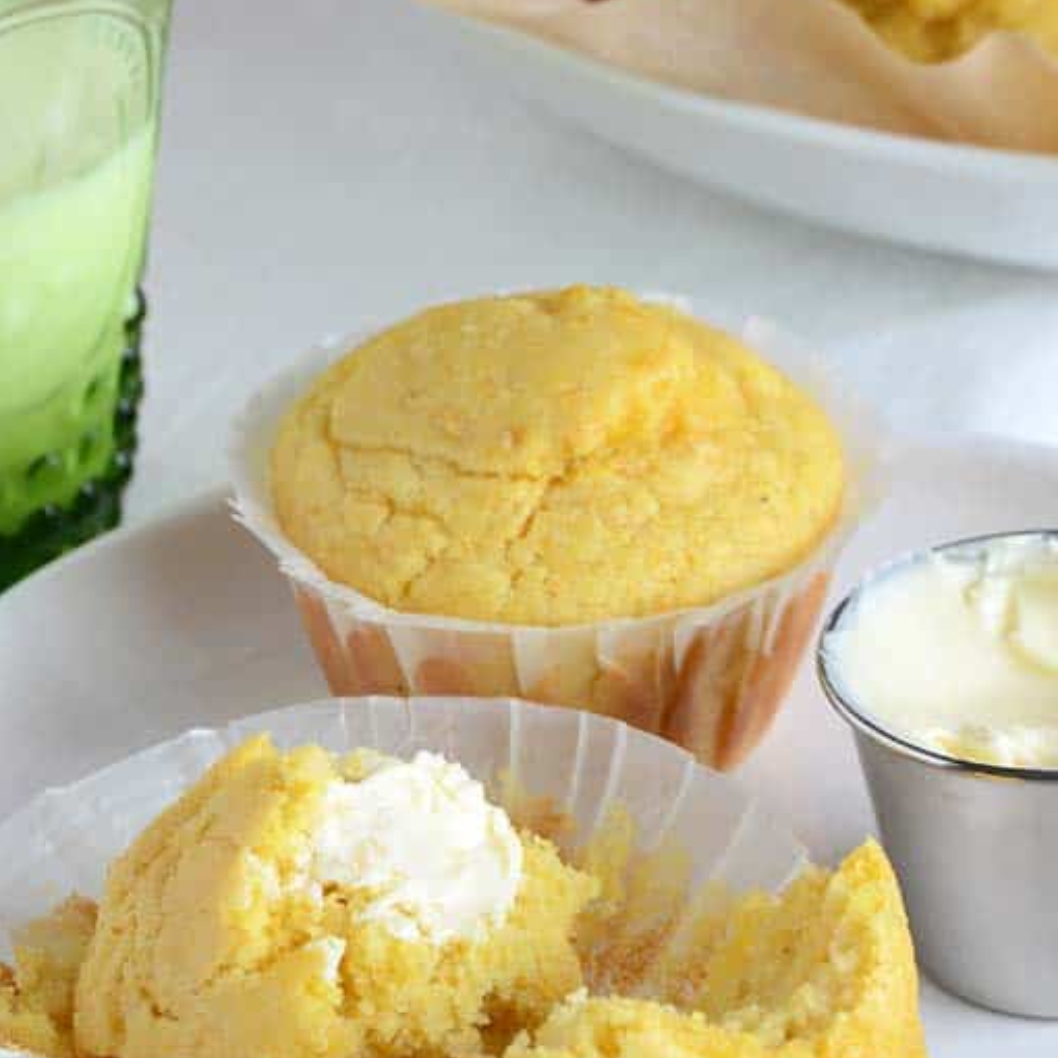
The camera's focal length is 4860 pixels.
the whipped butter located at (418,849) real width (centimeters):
2.3
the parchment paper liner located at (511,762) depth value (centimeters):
58.1
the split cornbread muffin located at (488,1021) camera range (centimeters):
53.5
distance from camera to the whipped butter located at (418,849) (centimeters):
53.8
